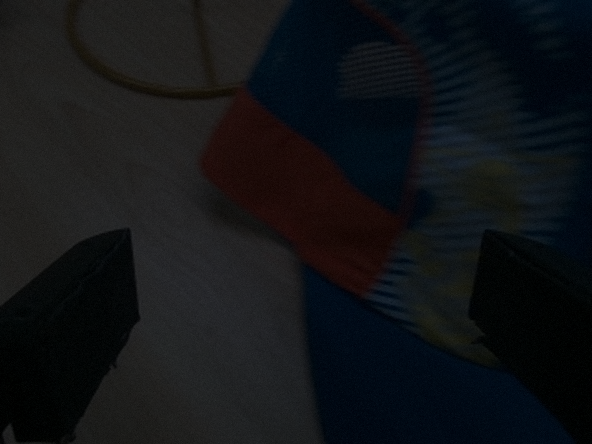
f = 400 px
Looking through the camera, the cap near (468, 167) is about 12 cm away.
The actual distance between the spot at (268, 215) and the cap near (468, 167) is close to 8 cm.
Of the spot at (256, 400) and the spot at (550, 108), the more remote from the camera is the spot at (256, 400).
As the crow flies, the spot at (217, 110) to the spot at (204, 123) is 1 cm.
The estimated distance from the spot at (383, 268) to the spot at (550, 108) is 7 cm.
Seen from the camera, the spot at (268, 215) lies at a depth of 17 cm.
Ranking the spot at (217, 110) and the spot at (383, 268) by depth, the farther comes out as the spot at (217, 110).
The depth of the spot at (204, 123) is 21 cm.
